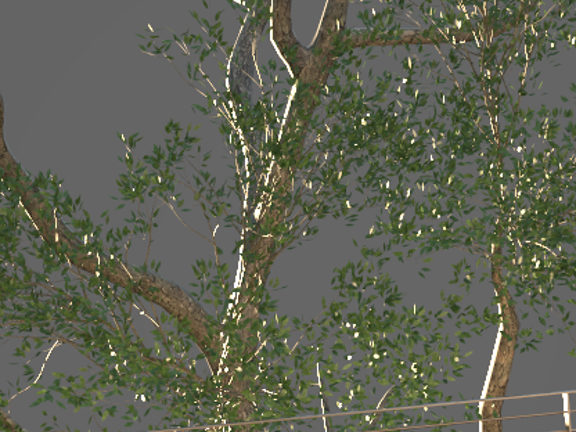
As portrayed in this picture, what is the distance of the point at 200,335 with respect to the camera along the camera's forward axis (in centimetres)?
1309

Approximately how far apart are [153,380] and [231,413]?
42.3 inches

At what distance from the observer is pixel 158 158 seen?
881 cm

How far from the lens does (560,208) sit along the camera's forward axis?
8.69 m

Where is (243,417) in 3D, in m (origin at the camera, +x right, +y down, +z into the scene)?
(-0.47, 2.14, 13.15)

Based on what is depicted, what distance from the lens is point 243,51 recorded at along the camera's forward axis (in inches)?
602

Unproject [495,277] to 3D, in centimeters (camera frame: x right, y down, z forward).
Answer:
(169, 50, 988)

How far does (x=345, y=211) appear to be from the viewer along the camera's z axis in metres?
9.15

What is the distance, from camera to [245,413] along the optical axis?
1317cm

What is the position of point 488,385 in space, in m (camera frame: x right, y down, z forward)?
(1.73, 1.47, 10.48)

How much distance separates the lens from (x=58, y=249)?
8.12 metres

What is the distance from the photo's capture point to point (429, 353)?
27.3 feet

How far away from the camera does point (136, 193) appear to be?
8340 millimetres
